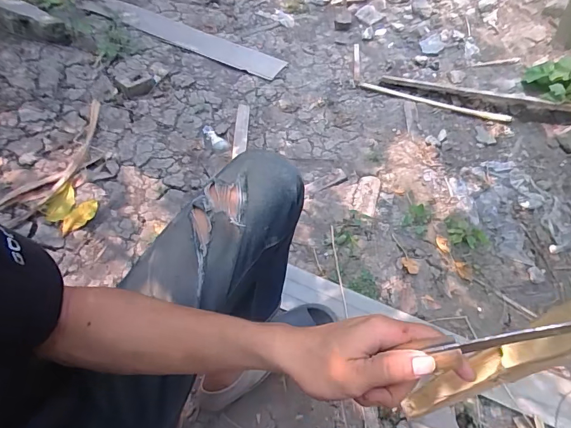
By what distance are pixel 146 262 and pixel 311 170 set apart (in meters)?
0.717

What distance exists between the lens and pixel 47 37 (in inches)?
53.41

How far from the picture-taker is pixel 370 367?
29.9cm

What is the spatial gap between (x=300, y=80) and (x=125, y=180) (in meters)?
0.666

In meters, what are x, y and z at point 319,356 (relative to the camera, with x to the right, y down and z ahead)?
(0.028, 0.116, 0.326)

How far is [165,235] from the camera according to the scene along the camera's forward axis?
0.522 metres

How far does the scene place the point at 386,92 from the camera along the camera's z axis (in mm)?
1336

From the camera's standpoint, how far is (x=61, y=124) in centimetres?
115.9

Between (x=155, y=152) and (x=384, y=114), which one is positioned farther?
(x=384, y=114)

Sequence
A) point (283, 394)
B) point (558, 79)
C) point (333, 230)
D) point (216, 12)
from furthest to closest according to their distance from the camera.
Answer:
point (216, 12), point (558, 79), point (333, 230), point (283, 394)

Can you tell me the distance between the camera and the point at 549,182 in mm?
1141

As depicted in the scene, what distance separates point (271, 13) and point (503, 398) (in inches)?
57.17

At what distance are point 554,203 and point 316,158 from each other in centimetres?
68.4

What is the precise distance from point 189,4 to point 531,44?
4.224 feet

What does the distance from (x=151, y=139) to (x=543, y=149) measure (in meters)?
1.198

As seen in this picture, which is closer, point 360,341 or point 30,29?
point 360,341

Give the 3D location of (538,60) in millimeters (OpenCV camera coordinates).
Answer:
(883, -535, 1354)

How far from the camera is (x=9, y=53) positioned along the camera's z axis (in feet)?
4.213

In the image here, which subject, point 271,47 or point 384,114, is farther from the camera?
point 271,47

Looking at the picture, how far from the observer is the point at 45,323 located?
38.4 centimetres

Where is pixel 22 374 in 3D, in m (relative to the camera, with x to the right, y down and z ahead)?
(-0.236, 0.144, 0.366)

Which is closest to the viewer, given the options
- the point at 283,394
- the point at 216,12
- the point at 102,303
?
the point at 102,303

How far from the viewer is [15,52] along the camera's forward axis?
1.286m
